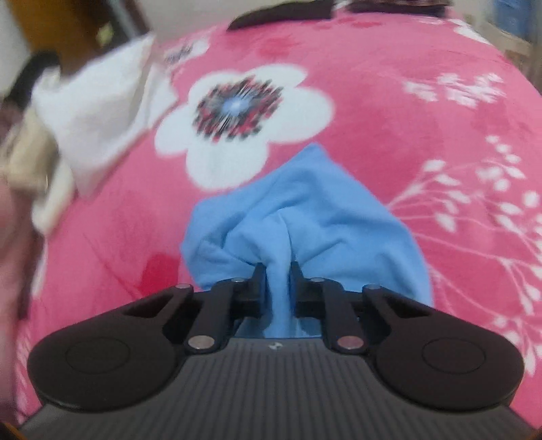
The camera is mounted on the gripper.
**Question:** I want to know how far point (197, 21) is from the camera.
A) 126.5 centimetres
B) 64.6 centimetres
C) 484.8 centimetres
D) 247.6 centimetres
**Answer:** A

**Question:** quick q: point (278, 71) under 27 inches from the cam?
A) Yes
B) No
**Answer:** A

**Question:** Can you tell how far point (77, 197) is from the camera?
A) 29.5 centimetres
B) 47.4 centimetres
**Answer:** A

